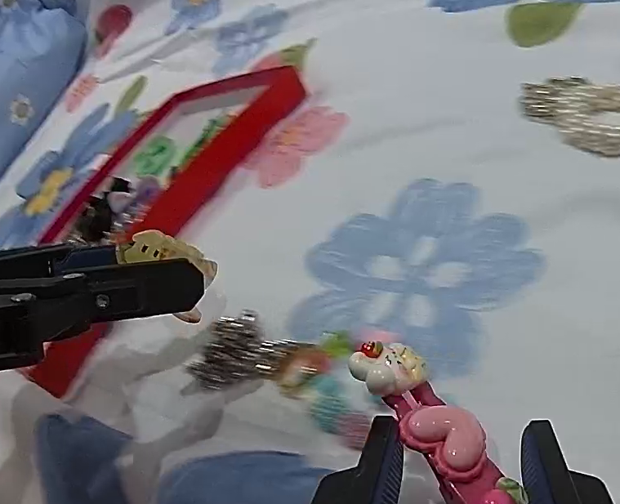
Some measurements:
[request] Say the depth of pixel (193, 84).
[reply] 55.8 centimeters
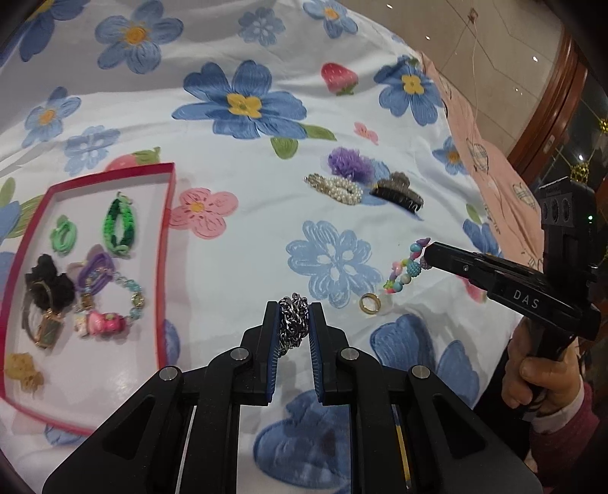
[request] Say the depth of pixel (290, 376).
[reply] 16.8 centimeters
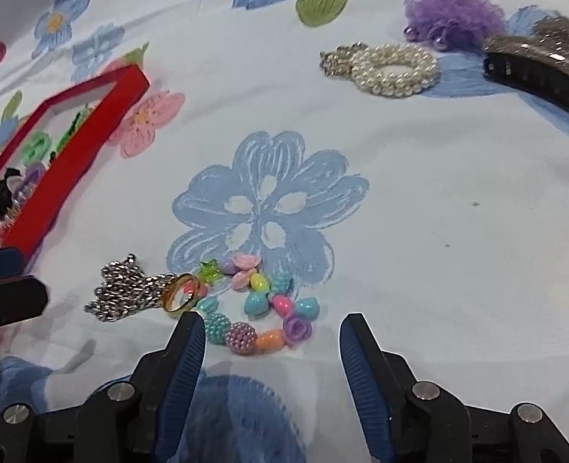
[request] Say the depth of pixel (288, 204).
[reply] 19.1 centimeters
